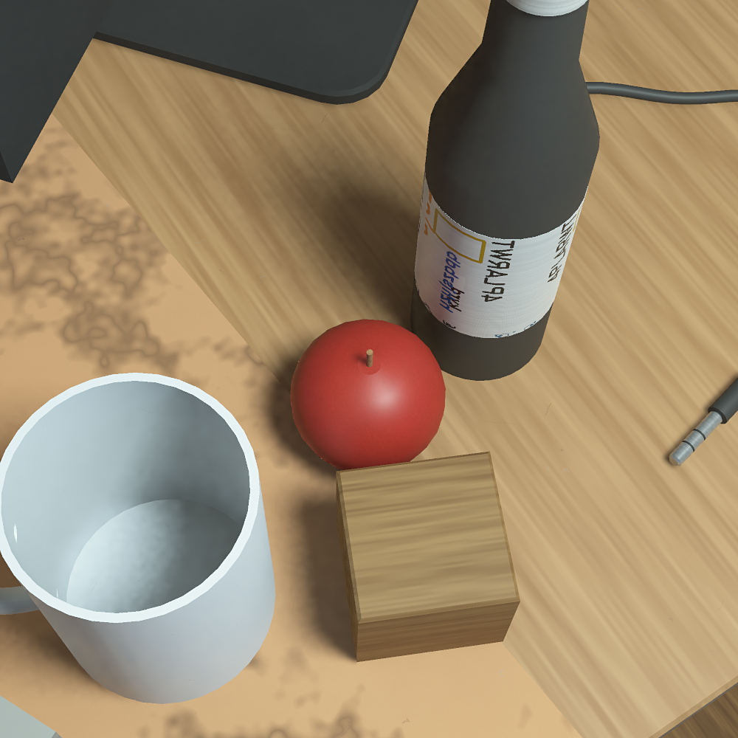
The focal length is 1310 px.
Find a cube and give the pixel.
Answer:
(424,556)

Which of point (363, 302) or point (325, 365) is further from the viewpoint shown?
point (363, 302)

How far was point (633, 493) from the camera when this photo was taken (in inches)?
21.53

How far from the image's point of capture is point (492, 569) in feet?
1.54

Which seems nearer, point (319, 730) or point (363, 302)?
point (319, 730)

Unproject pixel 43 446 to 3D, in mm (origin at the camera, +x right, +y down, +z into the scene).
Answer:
(-110, 26, 443)

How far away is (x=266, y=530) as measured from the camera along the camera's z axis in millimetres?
459

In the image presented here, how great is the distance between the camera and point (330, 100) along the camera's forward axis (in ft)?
2.06

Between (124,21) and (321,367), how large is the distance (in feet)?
0.78

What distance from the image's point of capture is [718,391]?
56.9cm

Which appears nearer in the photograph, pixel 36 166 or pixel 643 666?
pixel 643 666

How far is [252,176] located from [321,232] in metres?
0.04

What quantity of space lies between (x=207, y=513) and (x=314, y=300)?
0.365ft

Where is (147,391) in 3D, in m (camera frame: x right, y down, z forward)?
(-0.075, 0.008, 0.443)

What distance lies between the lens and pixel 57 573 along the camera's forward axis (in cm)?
50.0

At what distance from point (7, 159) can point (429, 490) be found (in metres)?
0.19

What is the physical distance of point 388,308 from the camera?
58.4cm

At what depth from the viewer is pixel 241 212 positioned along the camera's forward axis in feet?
1.99
